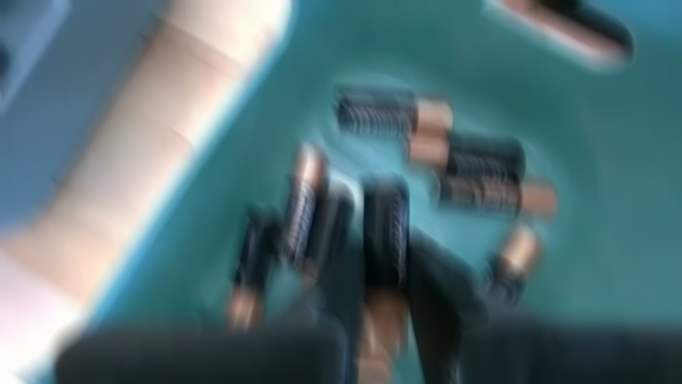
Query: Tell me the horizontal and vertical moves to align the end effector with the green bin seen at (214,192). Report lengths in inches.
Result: 2.3 to the left; 0.5 up
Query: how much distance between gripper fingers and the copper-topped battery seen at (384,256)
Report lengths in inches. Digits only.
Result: 0.5
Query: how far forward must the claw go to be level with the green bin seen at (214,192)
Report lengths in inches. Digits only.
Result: 0.8
